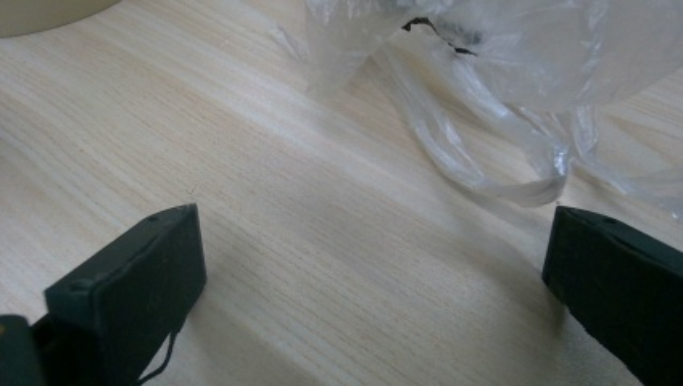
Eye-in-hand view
What distance separates the surface at (194, 269) from the surface at (308, 98) (centimeters)?
7.4 cm
How far does the surface at (390, 177) sit from the surface at (195, 131) (centimeters)?
6.9 cm
How far is the surface at (195, 131) from me, looking through this camera (centimeters)?
12.1 cm
